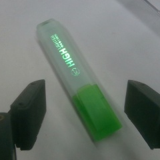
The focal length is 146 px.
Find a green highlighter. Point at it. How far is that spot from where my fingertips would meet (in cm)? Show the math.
Where the fingertips would meet: pixel (84, 88), depth ≈ 11.2 cm
Green highlighter: pixel (78, 90), depth ≈ 11.9 cm
Forward = object depth - fingertip depth = 11.9 - 11.2 = 0.7 cm
Right of the fingertips ≈ -0.4 cm
Down from the fingertips ≈ 0.2 cm
Distance = √(forward² + right² + down²) = √(0.7² + (-0.4)² + 0.2²) = 0.8 cm
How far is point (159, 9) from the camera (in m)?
0.157
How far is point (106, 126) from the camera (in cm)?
10.8
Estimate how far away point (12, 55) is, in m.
0.149
